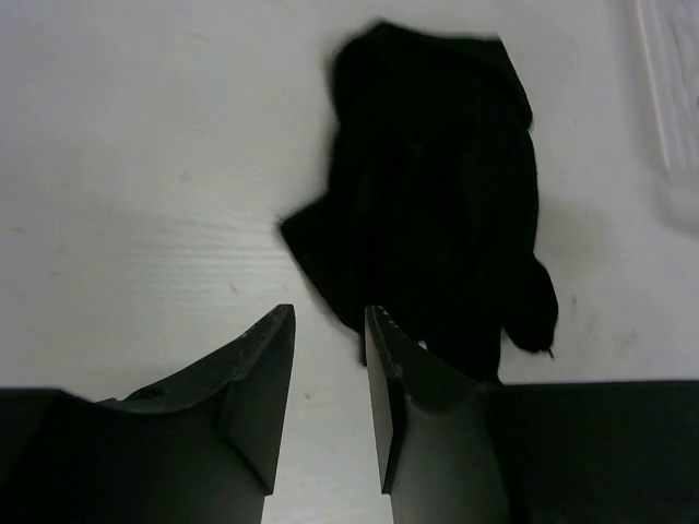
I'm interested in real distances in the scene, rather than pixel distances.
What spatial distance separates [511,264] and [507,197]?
0.048 meters

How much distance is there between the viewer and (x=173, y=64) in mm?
235

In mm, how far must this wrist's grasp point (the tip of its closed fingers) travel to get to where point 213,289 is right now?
100

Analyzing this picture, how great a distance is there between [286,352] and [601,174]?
1.405 feet

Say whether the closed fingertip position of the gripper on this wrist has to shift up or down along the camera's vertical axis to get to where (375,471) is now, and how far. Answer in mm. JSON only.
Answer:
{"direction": "down", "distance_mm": 106}

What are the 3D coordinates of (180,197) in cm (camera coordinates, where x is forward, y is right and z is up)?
(22.6, -8.6, 3.8)

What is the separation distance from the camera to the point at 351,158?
0.271 metres

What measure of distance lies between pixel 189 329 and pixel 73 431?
189 millimetres

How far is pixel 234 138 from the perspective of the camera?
0.806 ft

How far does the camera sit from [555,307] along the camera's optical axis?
0.330 m

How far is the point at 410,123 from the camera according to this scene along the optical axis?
0.273m

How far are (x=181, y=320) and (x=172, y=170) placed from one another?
0.080 m

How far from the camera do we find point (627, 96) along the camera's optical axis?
0.491 meters

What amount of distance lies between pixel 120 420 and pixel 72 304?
0.601 ft

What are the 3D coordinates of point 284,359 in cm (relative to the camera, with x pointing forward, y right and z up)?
(13.3, -1.8, -2.9)

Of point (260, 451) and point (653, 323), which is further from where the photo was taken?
point (653, 323)

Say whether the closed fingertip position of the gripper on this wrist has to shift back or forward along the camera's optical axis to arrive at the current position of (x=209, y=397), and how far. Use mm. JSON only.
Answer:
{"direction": "back", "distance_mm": 80}

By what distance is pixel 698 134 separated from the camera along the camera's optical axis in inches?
21.76

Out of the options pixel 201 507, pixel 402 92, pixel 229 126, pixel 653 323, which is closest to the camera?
pixel 201 507

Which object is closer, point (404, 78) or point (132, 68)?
point (132, 68)

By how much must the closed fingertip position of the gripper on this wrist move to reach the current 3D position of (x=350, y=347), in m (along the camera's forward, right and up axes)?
(0.111, 0.010, -0.032)

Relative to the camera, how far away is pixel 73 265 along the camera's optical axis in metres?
0.197

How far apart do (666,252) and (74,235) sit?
567 mm

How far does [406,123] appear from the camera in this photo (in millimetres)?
273

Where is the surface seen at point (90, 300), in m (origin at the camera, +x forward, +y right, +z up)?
(0.198, -0.118, -0.015)

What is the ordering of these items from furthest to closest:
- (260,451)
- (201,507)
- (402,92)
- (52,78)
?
(402,92), (52,78), (260,451), (201,507)

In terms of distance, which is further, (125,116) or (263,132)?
(263,132)
